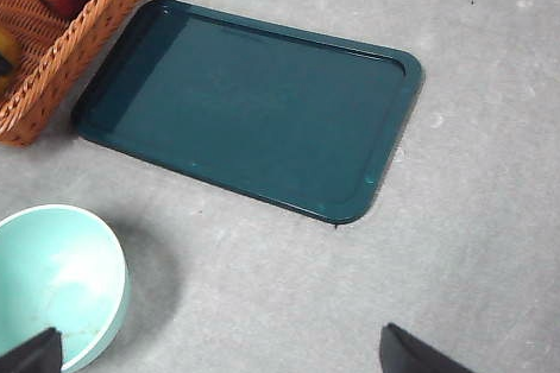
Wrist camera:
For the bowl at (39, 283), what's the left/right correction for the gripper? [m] 0.138m to the left
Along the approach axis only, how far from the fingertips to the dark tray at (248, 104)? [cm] 34.5cm
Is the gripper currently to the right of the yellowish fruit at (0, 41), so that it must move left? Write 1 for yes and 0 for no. 1
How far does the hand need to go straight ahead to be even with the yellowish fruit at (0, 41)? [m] 0.388m
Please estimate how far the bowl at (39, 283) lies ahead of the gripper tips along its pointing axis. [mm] 258mm
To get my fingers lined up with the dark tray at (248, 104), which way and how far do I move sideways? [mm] 22mm to the right
